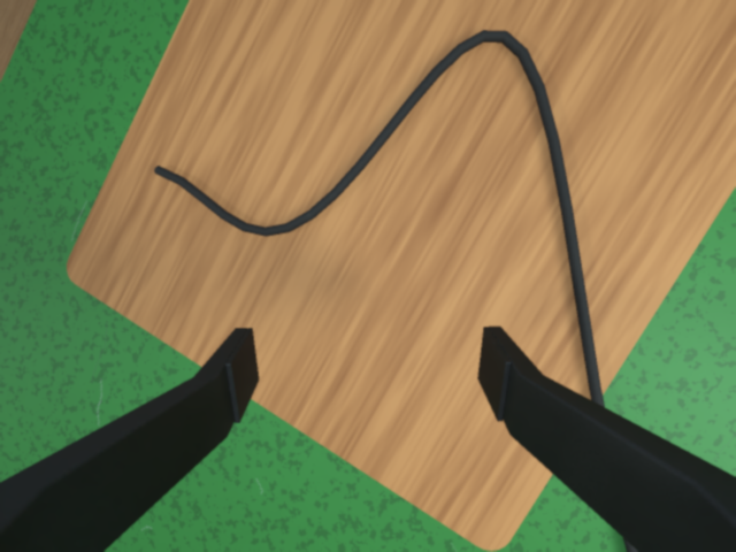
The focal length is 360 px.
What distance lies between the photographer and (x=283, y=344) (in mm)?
183

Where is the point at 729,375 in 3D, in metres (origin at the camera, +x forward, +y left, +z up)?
(0.153, -0.152, -0.042)

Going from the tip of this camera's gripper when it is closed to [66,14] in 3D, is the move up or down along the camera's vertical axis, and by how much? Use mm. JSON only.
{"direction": "up", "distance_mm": 170}

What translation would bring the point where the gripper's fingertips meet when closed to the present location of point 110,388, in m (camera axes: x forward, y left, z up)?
(0.083, 0.141, -0.036)

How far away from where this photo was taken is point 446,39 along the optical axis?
169 mm

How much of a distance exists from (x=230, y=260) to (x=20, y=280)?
0.131m

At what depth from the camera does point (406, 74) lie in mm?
172

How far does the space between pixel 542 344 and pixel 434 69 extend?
0.134 m

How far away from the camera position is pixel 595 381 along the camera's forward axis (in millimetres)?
156

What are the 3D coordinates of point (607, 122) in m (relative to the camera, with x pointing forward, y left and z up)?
(0.159, -0.104, 0.067)

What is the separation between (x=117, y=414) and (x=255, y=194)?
142 millimetres

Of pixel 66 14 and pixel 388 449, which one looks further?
pixel 66 14

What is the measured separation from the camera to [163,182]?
0.634ft

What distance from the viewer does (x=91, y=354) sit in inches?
7.95

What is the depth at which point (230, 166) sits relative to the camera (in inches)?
7.36

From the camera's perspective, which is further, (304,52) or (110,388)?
(110,388)

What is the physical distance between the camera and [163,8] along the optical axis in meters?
0.193

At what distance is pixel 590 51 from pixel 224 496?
0.275 metres

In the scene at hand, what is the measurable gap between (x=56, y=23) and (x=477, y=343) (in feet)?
0.933

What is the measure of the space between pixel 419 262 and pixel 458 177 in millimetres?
43

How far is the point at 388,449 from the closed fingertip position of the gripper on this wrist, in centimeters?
8.3

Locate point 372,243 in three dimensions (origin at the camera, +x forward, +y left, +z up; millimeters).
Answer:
(176, -2, 16)

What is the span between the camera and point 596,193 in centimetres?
16.0

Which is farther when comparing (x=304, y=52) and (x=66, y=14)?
(x=66, y=14)
